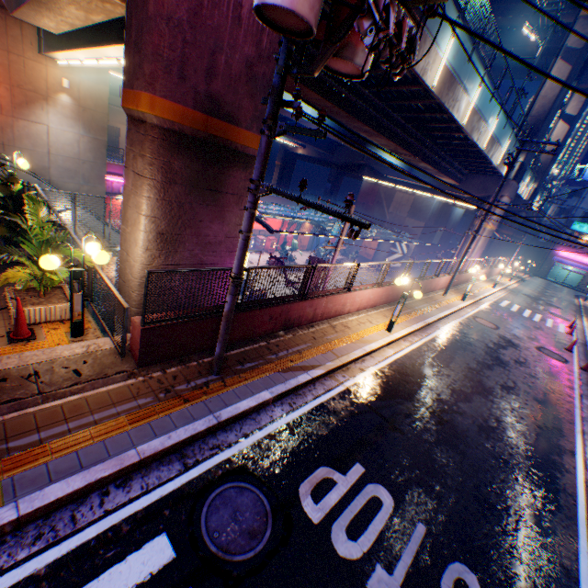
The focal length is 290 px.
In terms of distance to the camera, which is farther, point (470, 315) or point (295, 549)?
point (470, 315)

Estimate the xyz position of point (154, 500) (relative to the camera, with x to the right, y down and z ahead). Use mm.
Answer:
(-2008, 2976, 4242)

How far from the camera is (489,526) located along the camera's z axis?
17.5ft

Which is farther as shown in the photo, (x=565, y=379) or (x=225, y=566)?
(x=565, y=379)

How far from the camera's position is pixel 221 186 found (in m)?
7.35

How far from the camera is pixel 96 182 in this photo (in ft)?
65.1

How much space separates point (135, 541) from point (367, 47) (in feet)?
21.4

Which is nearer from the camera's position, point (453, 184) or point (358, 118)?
point (358, 118)

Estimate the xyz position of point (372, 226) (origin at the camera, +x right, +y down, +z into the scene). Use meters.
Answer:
(10.17, -8.74, 38.06)

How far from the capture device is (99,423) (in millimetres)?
4840

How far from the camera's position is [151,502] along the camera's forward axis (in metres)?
4.21

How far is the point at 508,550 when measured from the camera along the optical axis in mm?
5023

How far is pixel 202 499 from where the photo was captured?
14.5 feet

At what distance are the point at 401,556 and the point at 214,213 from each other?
772 centimetres

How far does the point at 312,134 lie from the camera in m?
4.20

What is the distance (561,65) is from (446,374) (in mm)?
30899

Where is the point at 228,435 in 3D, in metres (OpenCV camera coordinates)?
(-1.24, 2.66, 5.54)

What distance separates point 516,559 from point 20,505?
7447 millimetres

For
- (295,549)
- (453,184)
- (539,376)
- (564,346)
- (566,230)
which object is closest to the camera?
(295,549)

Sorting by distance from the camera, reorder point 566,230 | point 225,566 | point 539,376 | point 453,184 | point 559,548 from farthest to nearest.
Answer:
point 566,230 > point 453,184 > point 539,376 > point 559,548 > point 225,566

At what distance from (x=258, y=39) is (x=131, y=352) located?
7.22m

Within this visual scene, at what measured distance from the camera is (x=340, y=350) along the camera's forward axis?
30.0 ft

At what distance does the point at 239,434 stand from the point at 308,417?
1.63 metres
